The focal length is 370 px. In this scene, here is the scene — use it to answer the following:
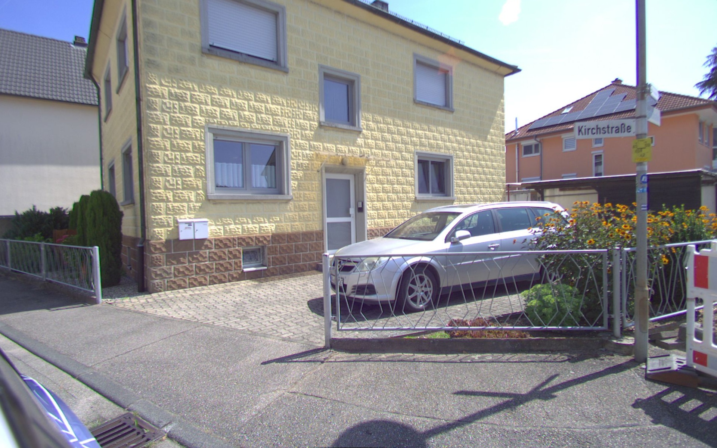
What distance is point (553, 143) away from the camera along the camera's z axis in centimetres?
2788

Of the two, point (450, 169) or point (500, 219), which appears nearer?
point (500, 219)

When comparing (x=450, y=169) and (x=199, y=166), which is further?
(x=450, y=169)

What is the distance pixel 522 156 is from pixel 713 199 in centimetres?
1842

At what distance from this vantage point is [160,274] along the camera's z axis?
691 cm

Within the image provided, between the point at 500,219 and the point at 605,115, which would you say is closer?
the point at 605,115

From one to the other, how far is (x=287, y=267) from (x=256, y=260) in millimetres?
721

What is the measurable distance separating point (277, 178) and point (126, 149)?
394 cm

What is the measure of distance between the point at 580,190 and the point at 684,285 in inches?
474

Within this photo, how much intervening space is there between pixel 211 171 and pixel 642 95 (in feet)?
22.6

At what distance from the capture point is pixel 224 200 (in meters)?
7.70

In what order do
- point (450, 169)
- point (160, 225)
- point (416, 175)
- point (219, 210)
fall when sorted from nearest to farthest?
point (160, 225)
point (219, 210)
point (416, 175)
point (450, 169)

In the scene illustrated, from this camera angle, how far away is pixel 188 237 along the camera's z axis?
23.5 ft

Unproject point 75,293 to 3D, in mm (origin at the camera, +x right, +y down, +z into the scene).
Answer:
(-5234, 1299, 7038)

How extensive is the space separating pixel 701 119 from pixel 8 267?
34872 millimetres

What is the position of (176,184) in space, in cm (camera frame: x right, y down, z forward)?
(-339, -71, 716)

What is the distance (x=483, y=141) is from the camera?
44.1 ft

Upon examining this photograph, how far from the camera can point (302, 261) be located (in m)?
8.78

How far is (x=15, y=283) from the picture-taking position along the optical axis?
890 centimetres

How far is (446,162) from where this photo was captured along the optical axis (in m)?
12.5

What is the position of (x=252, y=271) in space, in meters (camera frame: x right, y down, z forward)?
(-2.16, 1.02, 8.03)

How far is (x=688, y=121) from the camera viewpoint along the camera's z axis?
21840 mm

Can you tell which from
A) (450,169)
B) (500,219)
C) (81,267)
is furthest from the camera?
(450,169)
